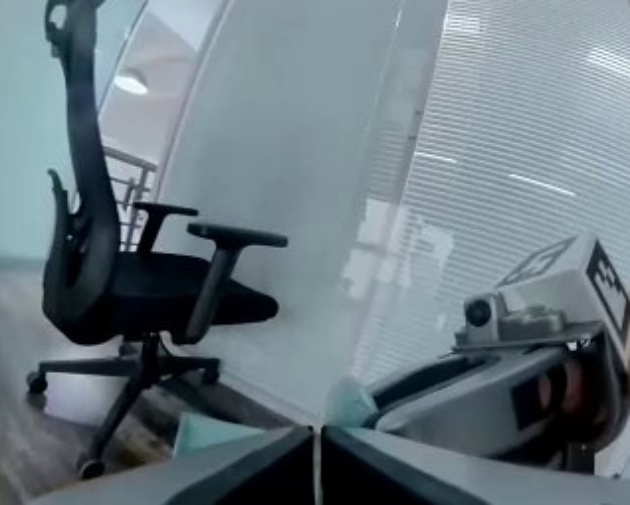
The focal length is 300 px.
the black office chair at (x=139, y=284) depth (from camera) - 63.6 centimetres
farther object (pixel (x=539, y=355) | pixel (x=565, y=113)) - pixel (x=565, y=113)
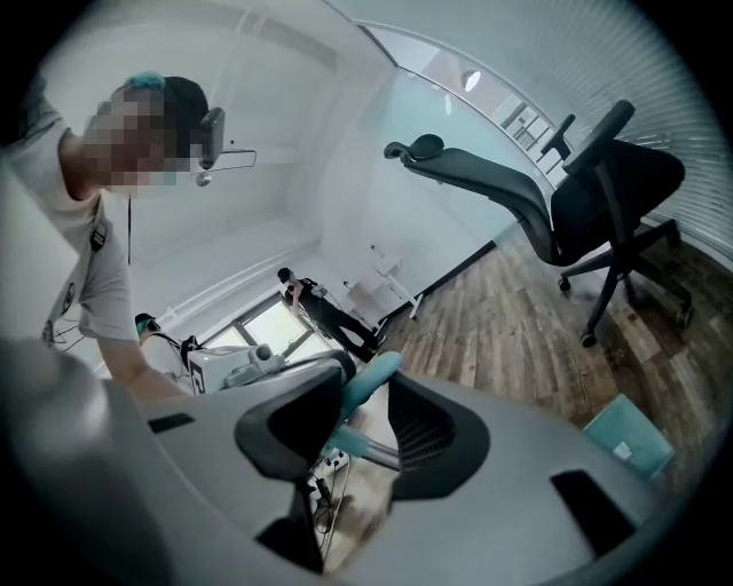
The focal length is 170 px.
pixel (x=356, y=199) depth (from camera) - 242.3 centimetres
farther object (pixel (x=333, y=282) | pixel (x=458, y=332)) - pixel (x=333, y=282)
